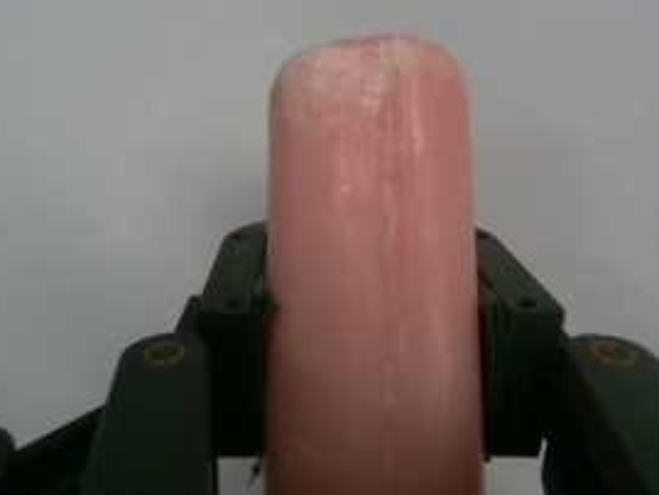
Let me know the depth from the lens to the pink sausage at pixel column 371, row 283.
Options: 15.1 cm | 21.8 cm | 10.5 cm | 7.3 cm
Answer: 7.3 cm
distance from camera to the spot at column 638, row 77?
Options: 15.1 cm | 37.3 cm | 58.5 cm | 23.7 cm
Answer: 15.1 cm
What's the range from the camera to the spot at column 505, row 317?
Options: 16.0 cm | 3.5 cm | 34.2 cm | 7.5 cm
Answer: 7.5 cm
